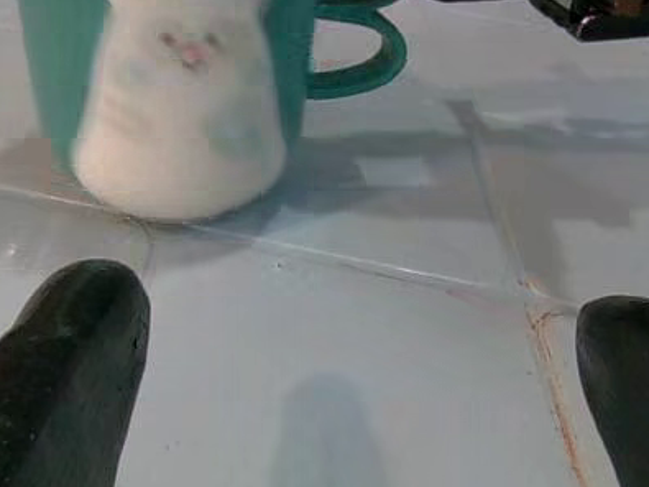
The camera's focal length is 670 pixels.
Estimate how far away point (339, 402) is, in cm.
15.8
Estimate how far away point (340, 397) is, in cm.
15.9
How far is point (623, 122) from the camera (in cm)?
28.2
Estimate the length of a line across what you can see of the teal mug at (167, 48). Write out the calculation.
Actual size ≈ 10.8 cm
Endpoints: (27, 48), (405, 48)
Size in the image = 405 - 27 = 378 px
